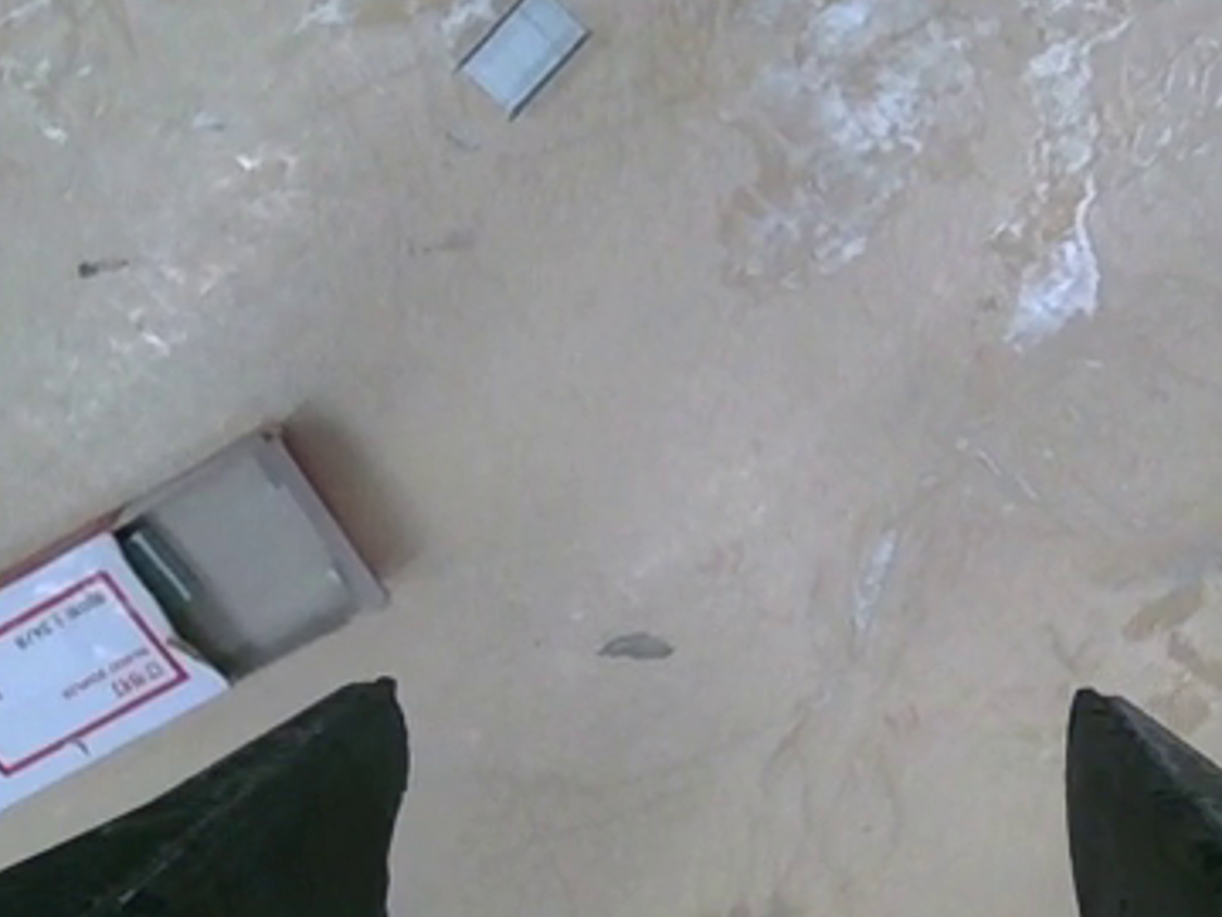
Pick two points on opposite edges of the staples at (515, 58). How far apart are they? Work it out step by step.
Real span ≈ 2.1 cm
Edge pixels: (483, 94), (566, 4)
Span in pixels = sqrt((566 - 483)^2 + (94 - 4)^2) = 122 px
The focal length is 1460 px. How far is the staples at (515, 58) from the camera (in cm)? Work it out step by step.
Distance = focal length * real span / span in pixels = 1460 * 2.1 / 122 = 25.1 cm
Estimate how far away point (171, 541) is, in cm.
27.9
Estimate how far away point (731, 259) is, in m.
0.275
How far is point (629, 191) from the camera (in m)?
0.268
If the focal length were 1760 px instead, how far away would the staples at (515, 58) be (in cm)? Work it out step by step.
Distance = focal length * real span / span in pixels = 1760 * 2.1 / 122 = 30.3 cm
